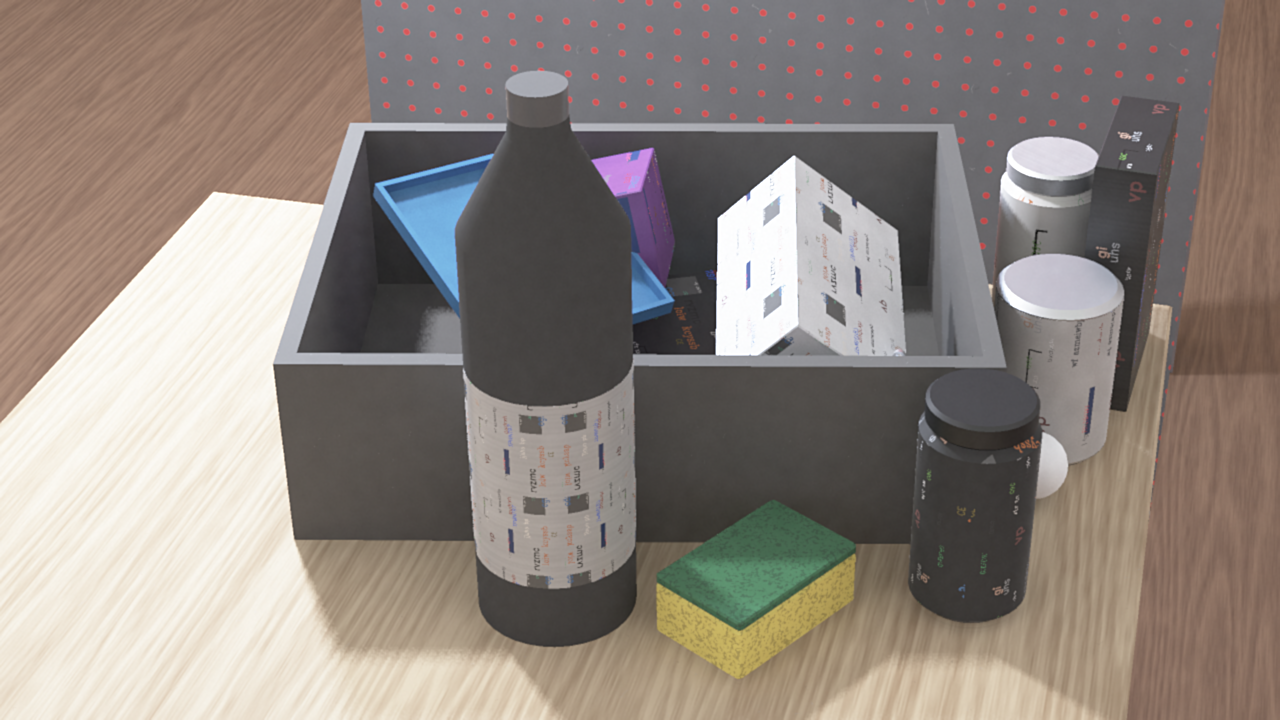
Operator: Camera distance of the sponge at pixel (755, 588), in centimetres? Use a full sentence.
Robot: Measured from the camera, the sponge at pixel (755, 588) is 113.7 centimeters away.
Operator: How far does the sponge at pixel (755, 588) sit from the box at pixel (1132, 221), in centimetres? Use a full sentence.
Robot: The distance separating the box at pixel (1132, 221) and the sponge at pixel (755, 588) is roughly 33.7 centimeters.
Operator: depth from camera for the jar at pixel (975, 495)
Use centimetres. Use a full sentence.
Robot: The image puts the jar at pixel (975, 495) at a depth of 112.0 centimeters.
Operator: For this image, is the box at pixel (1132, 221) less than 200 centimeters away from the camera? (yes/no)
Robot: yes
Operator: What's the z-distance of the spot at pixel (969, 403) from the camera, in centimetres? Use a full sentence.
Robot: Looking through the camera, the spot at pixel (969, 403) is about 112.0 centimeters away.
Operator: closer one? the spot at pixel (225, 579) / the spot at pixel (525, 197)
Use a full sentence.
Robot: Weighing the spot at pixel (225, 579) against the spot at pixel (525, 197) for camera distance, the nearer is the spot at pixel (525, 197).
